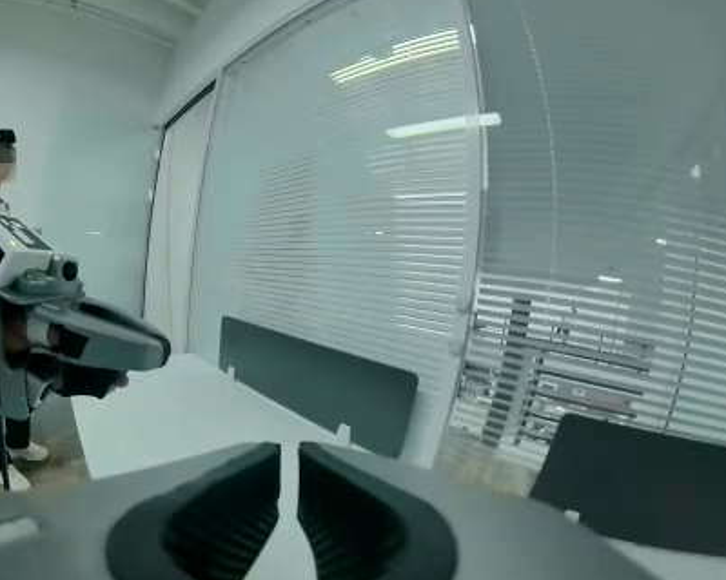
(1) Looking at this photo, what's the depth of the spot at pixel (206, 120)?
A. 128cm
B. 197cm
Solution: A.
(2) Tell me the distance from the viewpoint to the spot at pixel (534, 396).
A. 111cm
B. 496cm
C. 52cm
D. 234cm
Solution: C.
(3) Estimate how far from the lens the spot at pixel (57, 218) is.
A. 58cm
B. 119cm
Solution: B.
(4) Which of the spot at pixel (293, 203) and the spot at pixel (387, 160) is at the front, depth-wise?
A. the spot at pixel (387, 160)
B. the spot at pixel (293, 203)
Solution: A.
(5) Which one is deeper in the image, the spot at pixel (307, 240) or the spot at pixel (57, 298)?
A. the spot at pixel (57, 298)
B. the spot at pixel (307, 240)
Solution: B.
